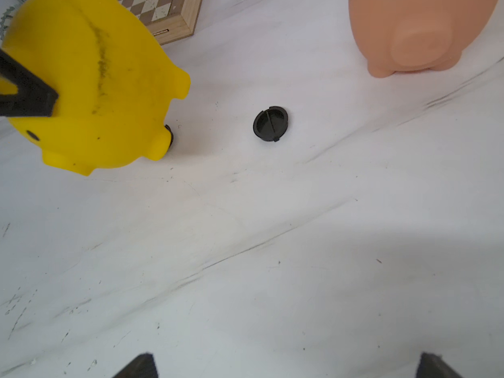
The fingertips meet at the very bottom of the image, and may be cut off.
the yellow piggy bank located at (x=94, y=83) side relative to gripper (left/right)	left
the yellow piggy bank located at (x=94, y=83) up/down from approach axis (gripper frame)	up by 0.083 metres
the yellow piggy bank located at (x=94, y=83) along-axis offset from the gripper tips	0.117 metres
